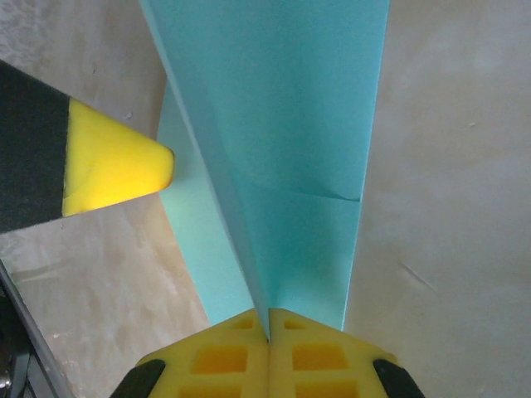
### Could you work out how far sideways the hand must move to line up with the paper at 299,124? No need to be exact.
right by 0.01 m

### Quick check: fingertips to the paper at 299,124, along the approach axis, how far? No need to be exact.
0.04 m

### Looking through the gripper camera, what's the vertical distance between the gripper's aim line and the paper at 299,124? No need to be exact.
up by 0.05 m

